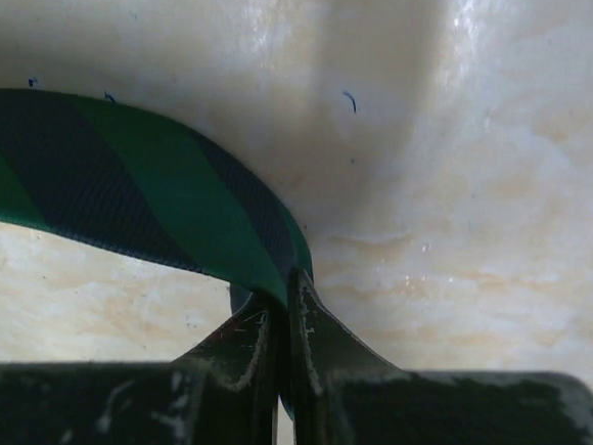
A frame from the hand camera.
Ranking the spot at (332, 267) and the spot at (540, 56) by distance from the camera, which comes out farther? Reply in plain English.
The more distant is the spot at (332, 267).

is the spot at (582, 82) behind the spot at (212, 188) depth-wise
No

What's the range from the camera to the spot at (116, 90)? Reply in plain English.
Roughly 4.8 inches.

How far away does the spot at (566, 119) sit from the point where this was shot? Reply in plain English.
Maybe 4.2 inches.

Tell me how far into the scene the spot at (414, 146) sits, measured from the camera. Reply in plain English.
The depth is 4.7 inches.

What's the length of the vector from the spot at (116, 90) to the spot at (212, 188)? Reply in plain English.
That's roughly 1.5 inches.

